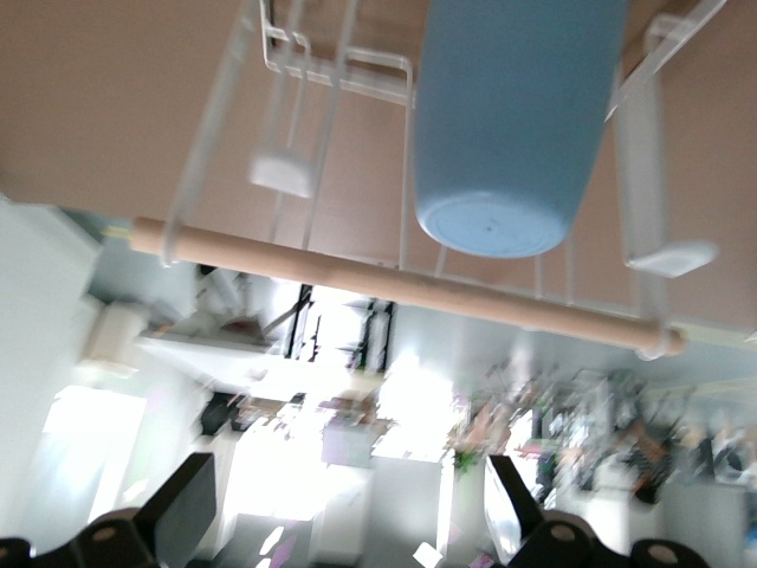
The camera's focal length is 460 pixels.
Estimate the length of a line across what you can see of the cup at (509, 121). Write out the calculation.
Actual span ≈ 7.5 cm
Edges: (417, 107), (600, 135)
Span in the image = sqrt((600 - 417)^2 + (135 - 107)^2) = 185 px
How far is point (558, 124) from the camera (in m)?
0.166
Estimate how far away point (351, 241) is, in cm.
55.9
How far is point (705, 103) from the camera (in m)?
0.293
